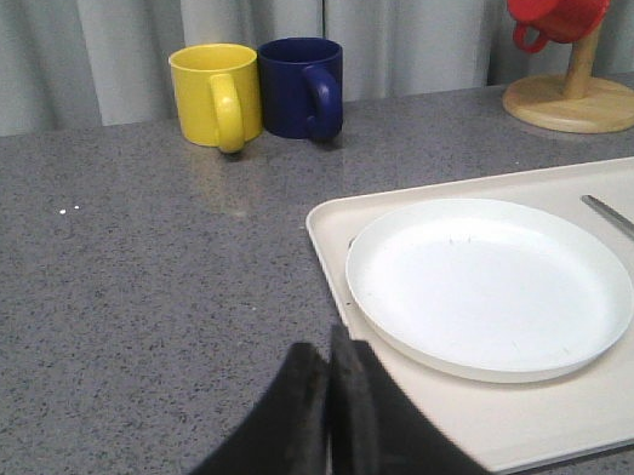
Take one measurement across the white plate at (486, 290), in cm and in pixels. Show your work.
Real size ≈ 18.1 cm
Edges: (347, 262), (629, 318)
Size in the image = √((629 − 347)² + (318 − 262)²) = 288 px
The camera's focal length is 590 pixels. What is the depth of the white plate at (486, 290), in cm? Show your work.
Depth = focal length × real size / size in the image = 590 × 18.1 / 288 = 37.1 cm
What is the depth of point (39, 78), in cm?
65.1
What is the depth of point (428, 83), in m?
0.718
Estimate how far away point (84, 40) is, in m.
0.627
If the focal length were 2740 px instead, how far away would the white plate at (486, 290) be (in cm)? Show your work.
Depth = focal length × real size / size in the image = 2740 × 18.1 / 288 = 172.2 cm
